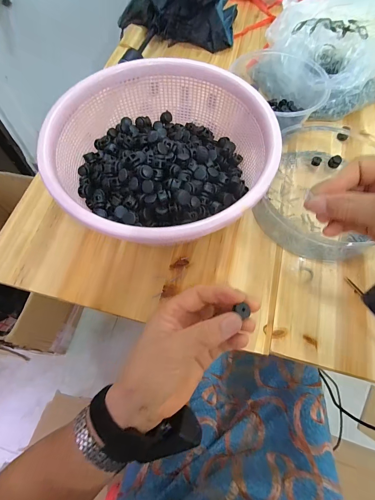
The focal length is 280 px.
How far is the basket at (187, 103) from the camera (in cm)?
39.6
